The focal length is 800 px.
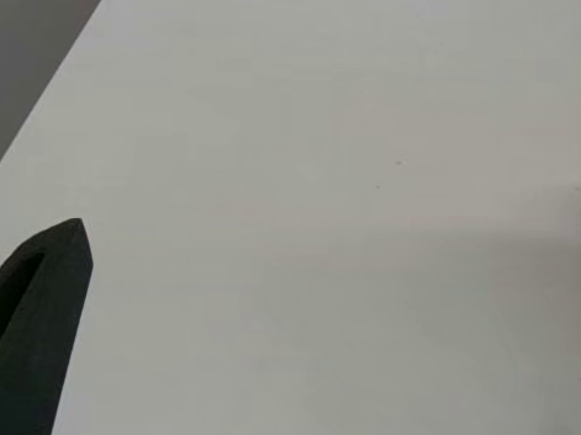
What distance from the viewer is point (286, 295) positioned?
385 mm

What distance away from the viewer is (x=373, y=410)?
1.096 ft

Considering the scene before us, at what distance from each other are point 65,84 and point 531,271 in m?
0.311

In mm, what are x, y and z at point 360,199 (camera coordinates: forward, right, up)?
(441, 40, 10)

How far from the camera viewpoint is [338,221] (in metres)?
0.426

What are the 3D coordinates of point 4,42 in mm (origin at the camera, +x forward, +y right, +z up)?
(828, -284, 174)

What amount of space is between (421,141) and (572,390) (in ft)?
0.633

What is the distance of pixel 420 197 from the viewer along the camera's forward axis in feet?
1.458

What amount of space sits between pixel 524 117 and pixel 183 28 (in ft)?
0.808

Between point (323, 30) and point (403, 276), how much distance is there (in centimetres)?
25.4

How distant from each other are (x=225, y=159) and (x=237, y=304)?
0.116m

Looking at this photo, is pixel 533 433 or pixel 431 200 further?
pixel 431 200

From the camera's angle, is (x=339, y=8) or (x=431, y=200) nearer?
(x=431, y=200)

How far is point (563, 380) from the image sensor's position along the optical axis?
1.139 feet

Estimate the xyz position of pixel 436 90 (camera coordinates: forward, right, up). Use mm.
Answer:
(530, 97, 84)

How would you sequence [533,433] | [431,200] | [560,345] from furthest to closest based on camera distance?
1. [431,200]
2. [560,345]
3. [533,433]

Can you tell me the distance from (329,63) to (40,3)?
37.3 cm

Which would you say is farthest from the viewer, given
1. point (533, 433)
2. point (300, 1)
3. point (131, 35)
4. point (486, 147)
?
point (300, 1)

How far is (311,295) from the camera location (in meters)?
0.385

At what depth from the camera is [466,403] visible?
0.337 metres

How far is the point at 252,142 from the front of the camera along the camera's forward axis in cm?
47.9

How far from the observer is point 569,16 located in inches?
24.32

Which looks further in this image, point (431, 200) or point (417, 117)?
point (417, 117)
